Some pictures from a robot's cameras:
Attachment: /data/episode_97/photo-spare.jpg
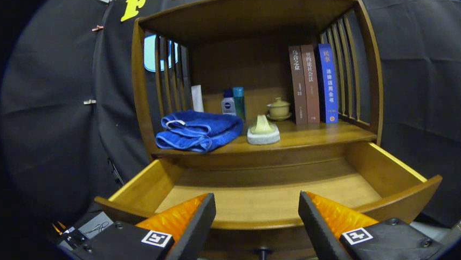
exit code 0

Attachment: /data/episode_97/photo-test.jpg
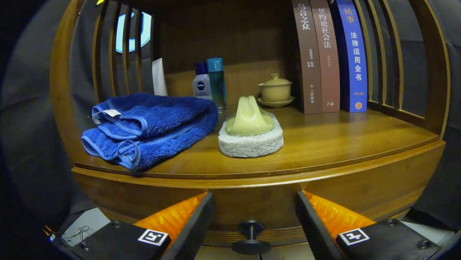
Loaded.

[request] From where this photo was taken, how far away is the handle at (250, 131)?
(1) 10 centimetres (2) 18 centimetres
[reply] 2
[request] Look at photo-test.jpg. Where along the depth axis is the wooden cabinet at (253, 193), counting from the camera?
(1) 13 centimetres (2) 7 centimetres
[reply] 1
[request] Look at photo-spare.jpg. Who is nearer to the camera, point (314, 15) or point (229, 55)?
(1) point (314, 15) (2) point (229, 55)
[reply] 1
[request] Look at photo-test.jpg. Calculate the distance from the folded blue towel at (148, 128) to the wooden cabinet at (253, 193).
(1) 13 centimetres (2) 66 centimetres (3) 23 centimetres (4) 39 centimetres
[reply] 1
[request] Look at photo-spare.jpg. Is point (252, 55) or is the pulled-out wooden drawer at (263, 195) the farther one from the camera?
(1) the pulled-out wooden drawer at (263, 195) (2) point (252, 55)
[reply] 2
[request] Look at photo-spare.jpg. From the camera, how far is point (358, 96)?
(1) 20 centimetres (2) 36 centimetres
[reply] 2
